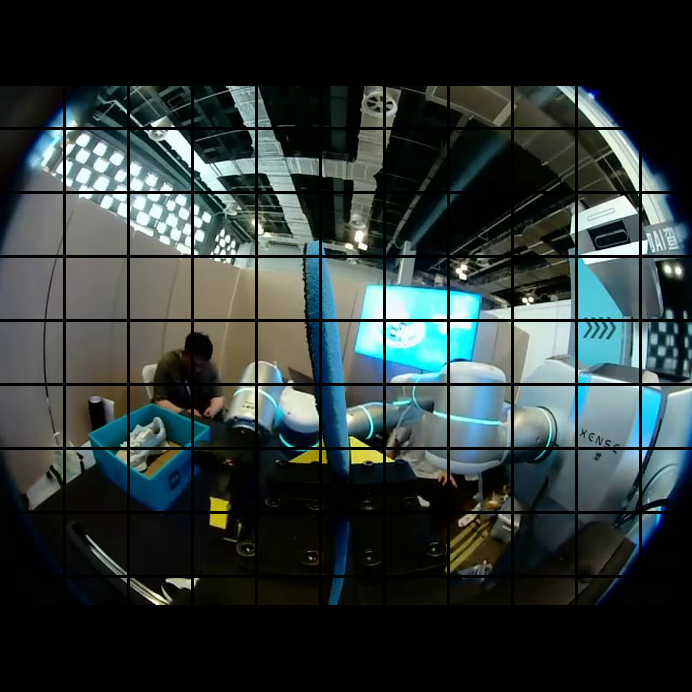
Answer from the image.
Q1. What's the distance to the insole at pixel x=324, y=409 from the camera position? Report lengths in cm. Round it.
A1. Somewhere near 7 cm.

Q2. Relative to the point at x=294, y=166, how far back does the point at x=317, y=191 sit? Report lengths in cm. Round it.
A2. By about 152 cm.

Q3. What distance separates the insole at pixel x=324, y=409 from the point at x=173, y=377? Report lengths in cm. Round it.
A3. About 163 cm apart.

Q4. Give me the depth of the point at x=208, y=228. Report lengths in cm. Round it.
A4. Maybe 532 cm.

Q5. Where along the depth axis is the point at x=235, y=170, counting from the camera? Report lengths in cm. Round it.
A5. That's 321 cm.

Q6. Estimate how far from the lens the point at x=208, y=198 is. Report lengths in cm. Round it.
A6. Looks like 463 cm.

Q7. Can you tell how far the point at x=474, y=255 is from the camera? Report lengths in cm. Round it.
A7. About 545 cm from the camera.

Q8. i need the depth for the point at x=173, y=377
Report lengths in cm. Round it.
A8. About 122 cm from the camera.

